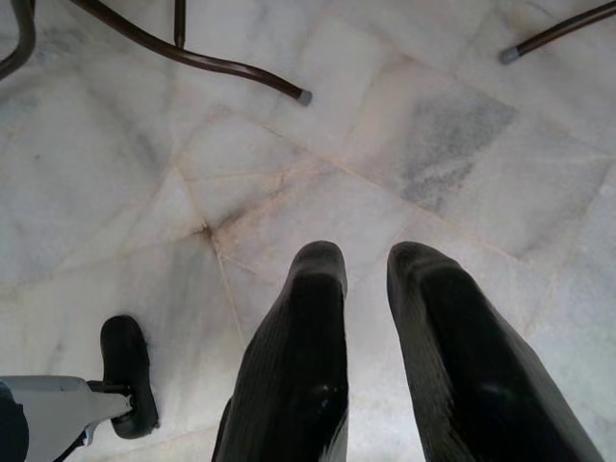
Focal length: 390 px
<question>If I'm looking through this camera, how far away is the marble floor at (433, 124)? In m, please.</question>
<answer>about 0.717 meters</answer>
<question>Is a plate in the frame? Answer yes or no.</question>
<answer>no</answer>
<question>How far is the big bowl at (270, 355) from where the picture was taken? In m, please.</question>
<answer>No big bowl in view, so I can't say.</answer>
